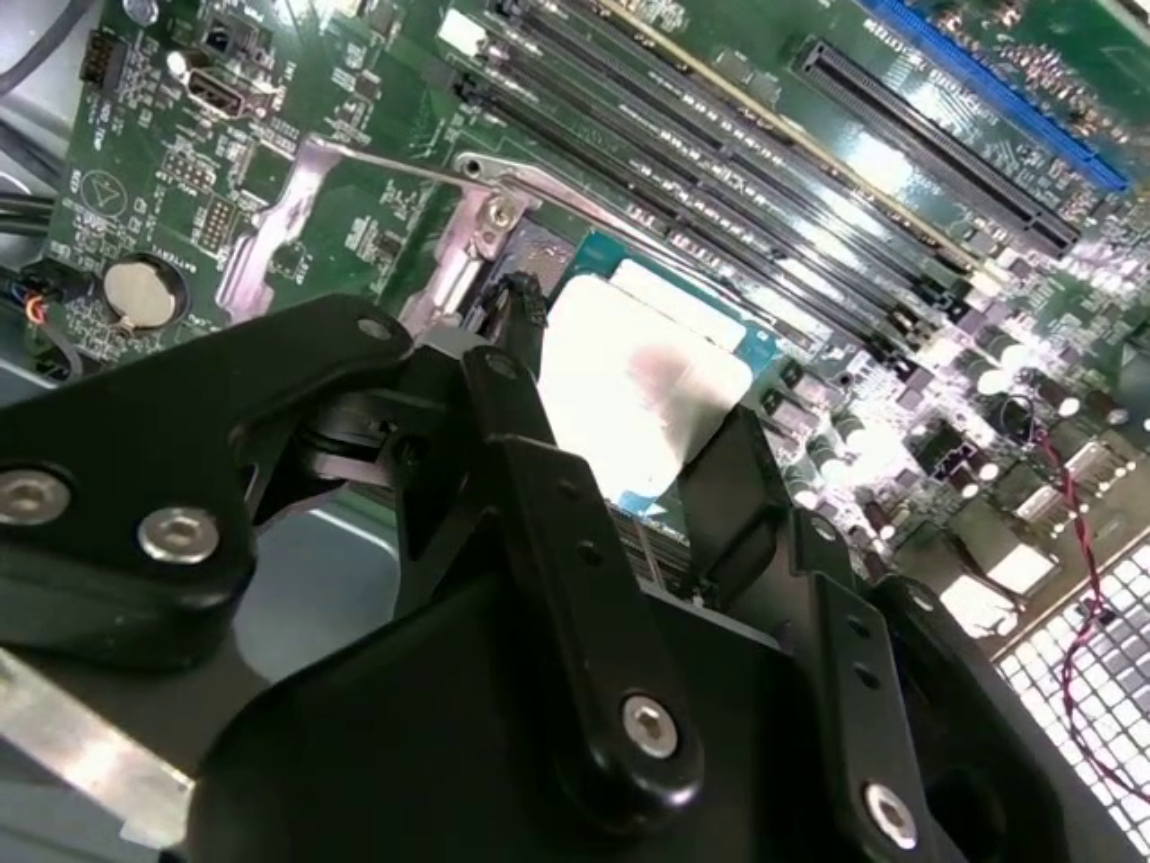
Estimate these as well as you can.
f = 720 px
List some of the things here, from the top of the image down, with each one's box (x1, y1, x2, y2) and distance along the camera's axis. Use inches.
- blue memory slot: [855, 0, 1130, 192], 7.0 in
- green motherboard: [49, 0, 1150, 467], 7.5 in
- black memory slot: [564, 2, 969, 275], 6.8 in
- black memory slot: [514, 20, 891, 315], 7.1 in
- black memory slot: [796, 40, 1080, 257], 7.0 in
- black memory slot: [510, 58, 891, 316], 7.4 in
- black memory slot: [462, 86, 870, 345], 7.4 in
- red wire: [25, 295, 47, 325], 7.5 in
- black cable: [36, 322, 84, 381], 7.6 in
- white metal grille: [999, 543, 1150, 859], 11.6 in

